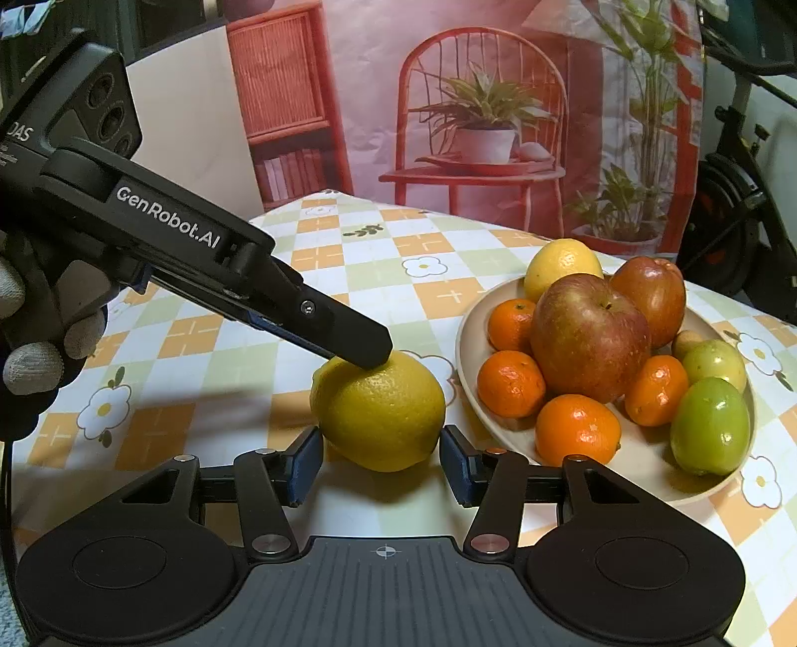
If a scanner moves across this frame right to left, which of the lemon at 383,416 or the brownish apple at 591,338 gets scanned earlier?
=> the brownish apple
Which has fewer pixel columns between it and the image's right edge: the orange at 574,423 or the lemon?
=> the orange
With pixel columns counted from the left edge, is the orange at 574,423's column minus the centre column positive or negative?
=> positive
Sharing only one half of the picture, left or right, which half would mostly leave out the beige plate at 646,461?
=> left
